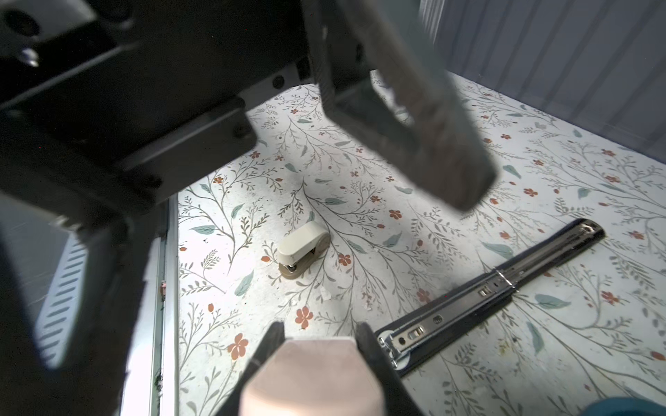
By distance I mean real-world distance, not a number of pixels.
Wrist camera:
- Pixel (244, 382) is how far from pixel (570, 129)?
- Looks like 63.6 centimeters.
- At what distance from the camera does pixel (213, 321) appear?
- That's 22.9 centimeters.
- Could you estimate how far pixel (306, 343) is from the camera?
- That's 8.0 centimeters.
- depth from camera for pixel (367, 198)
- Around 33.4 centimeters.
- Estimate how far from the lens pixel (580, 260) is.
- I'd say 26.0 centimeters.
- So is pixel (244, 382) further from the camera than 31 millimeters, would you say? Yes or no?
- Yes
